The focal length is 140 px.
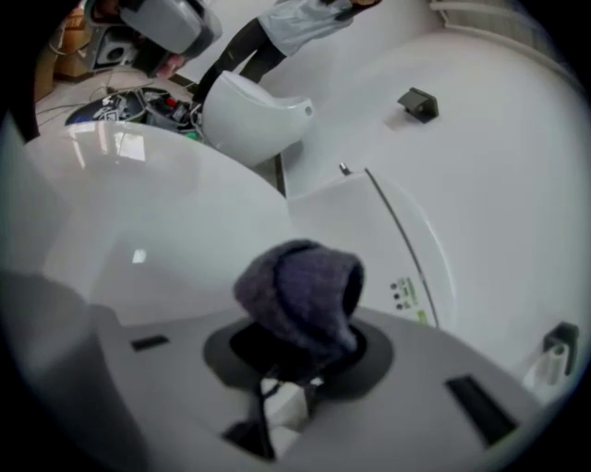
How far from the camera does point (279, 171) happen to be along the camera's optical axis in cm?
117.3

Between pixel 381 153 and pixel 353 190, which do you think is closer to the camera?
pixel 353 190

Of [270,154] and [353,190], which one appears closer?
[353,190]

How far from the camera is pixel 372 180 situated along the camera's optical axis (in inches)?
9.69

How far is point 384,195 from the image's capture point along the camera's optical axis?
8.94 inches

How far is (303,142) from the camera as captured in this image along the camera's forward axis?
1058 mm

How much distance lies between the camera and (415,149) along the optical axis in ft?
1.471

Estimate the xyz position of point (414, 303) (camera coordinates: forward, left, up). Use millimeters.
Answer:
(155, -169, -103)

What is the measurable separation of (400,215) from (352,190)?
10.4 centimetres

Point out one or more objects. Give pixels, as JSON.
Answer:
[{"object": "bunched cloth", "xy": [301, 289]}]

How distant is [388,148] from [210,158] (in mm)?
745

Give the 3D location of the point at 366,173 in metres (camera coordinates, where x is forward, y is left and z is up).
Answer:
(0.257, -0.140, 0.123)

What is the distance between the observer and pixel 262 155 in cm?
82.5

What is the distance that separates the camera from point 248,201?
0.612 ft

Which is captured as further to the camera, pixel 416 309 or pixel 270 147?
pixel 270 147

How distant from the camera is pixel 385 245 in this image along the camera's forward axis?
20.8cm

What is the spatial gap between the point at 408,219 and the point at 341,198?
0.132 metres

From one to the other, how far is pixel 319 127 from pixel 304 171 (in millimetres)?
442
